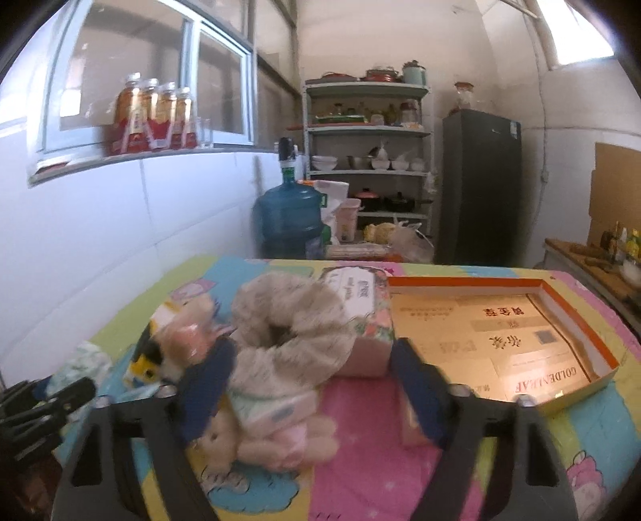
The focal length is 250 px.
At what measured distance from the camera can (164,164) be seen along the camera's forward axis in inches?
17.64

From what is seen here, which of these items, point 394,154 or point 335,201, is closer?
point 335,201

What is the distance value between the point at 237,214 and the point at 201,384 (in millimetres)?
830

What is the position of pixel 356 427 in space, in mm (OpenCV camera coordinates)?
(33, 123, 170)

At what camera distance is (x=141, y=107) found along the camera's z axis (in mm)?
320

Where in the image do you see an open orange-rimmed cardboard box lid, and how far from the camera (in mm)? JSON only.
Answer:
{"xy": [501, 341], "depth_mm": 226}

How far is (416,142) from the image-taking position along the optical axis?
182.1cm

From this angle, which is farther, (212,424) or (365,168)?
(365,168)

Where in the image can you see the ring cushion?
(289,321)

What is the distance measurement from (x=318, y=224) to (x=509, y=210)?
5.243 feet

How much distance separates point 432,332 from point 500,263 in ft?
6.551

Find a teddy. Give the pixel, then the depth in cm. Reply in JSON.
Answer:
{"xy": [257, 441], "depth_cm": 13.2}

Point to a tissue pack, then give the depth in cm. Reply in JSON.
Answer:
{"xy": [273, 405], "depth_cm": 14.0}

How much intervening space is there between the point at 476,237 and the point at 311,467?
6.513 ft

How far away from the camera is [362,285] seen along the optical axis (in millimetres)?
263

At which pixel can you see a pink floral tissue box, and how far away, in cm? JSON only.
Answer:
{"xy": [365, 317], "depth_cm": 21.3}

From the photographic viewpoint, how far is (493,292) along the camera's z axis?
1.025ft

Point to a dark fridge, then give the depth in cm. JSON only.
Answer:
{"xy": [481, 184], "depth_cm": 144.2}

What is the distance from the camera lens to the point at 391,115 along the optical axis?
1765 mm

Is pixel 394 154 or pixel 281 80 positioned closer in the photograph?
pixel 281 80

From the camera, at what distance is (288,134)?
1822 mm

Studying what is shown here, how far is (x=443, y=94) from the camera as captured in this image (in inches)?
62.05

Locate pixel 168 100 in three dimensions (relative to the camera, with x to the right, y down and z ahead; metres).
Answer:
(-0.346, -0.409, 0.394)
